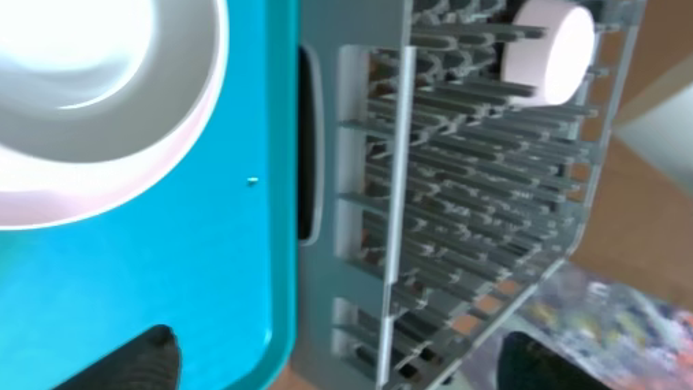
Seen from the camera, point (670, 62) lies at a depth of 28.3 in.
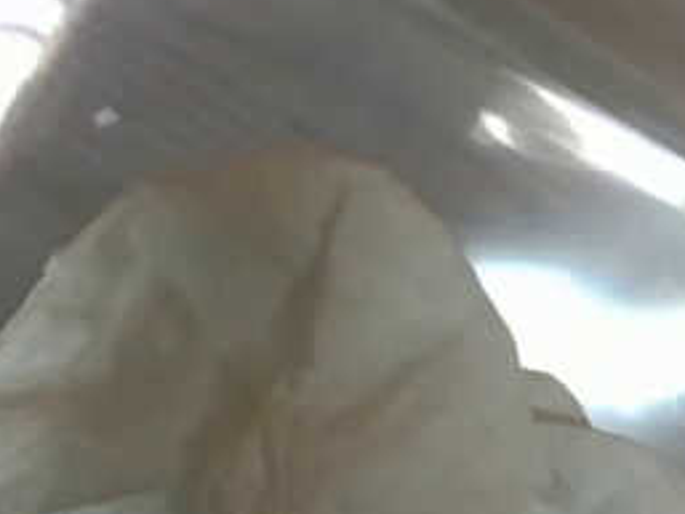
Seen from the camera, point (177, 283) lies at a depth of 4.1 in.
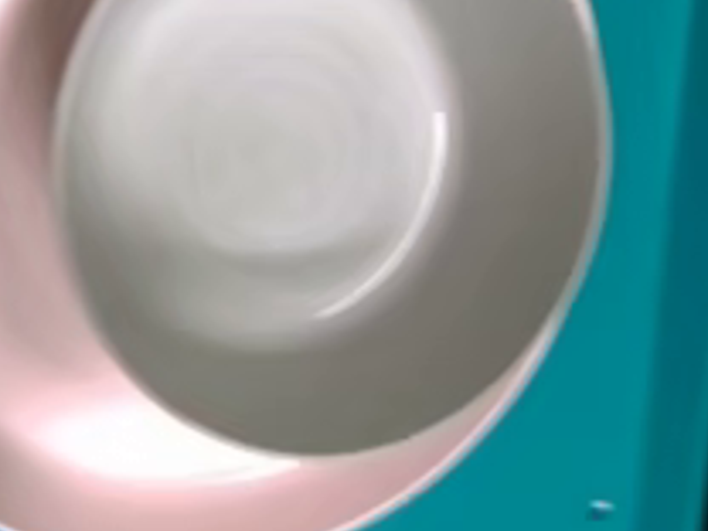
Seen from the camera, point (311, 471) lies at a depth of 10.8 in.
